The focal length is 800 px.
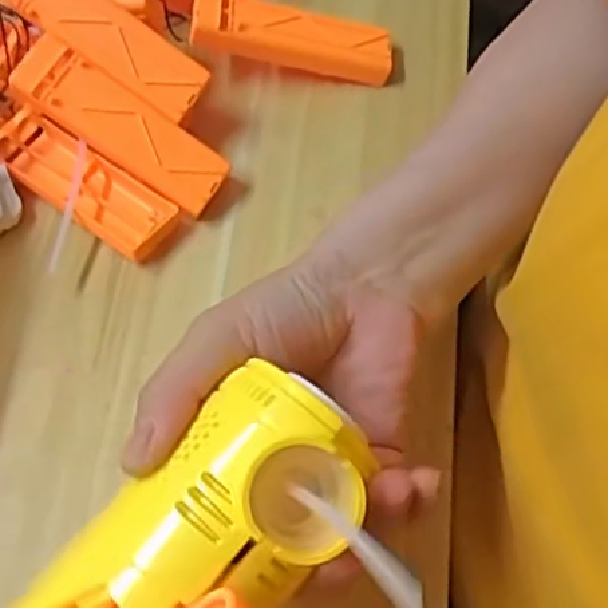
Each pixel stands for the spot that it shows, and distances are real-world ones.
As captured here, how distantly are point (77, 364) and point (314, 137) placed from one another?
17.5 centimetres

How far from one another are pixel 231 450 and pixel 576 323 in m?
0.115

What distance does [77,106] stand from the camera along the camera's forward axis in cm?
37.8

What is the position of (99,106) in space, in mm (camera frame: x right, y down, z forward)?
(-98, -94, 380)

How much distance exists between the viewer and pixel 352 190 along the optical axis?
0.420 metres

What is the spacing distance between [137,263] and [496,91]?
0.603 feet

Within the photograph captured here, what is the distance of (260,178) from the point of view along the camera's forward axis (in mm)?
415

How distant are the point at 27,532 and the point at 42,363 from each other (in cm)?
7.6

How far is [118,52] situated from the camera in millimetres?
384

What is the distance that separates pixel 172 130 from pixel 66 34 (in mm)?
67

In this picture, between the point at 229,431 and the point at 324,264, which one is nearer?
the point at 229,431

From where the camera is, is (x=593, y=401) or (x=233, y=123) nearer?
(x=593, y=401)

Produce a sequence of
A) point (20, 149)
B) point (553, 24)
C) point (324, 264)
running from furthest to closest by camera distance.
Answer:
1. point (20, 149)
2. point (553, 24)
3. point (324, 264)

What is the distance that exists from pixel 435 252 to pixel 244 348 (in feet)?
0.313

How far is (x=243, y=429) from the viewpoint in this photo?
22.8 centimetres

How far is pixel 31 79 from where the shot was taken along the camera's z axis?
1.246 feet

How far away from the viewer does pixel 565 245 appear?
0.260 m

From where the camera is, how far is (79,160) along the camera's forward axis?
0.405m

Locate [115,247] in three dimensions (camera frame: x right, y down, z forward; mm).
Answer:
(-92, -28, 387)

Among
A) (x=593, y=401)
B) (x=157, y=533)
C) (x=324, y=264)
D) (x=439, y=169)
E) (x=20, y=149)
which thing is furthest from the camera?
(x=20, y=149)

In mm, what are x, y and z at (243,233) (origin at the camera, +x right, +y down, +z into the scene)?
(-31, -35, 402)

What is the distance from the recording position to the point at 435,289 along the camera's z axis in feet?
0.994

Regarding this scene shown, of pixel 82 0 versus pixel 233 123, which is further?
pixel 233 123
